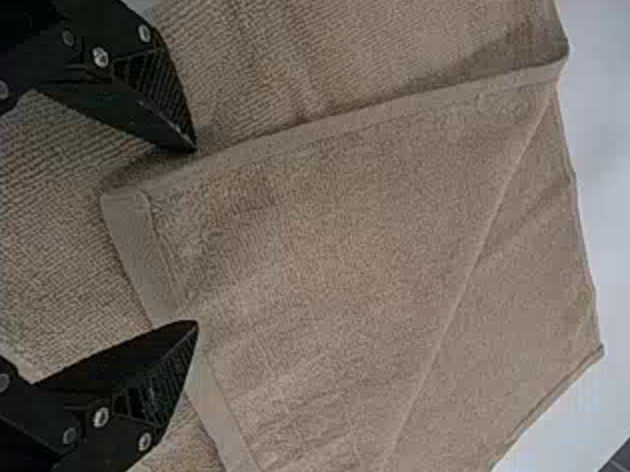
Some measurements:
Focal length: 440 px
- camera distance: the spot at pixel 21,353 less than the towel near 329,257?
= yes
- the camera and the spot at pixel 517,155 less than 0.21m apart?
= no
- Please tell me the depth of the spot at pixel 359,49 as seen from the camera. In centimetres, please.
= 21.8
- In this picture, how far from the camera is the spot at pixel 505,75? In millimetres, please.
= 254
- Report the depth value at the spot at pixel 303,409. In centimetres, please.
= 25.8
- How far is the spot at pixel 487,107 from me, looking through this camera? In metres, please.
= 0.254
